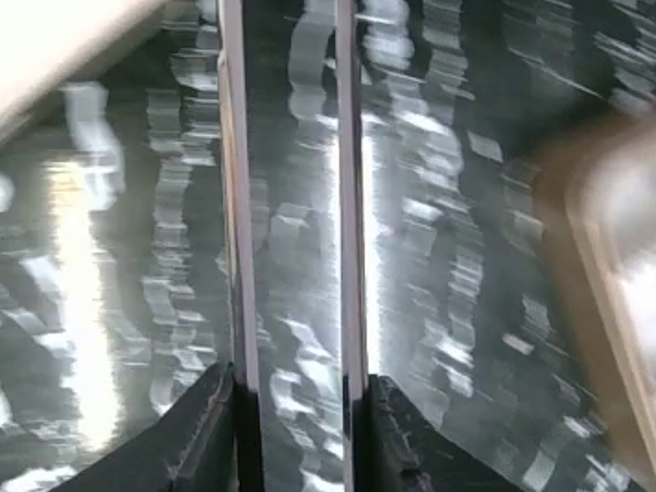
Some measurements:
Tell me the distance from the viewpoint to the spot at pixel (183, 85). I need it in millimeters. Approximately 296 mm.
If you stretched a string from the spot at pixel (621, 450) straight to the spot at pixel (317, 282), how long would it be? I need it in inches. It's about 6.9 in.
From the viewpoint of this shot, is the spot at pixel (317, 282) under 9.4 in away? no
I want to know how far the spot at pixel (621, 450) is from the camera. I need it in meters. I'd estimate 0.351 m.
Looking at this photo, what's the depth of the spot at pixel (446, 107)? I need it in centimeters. It's roughly 31.4 cm from the lens.
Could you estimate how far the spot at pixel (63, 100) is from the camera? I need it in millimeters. It's roughly 290 mm from the lens.
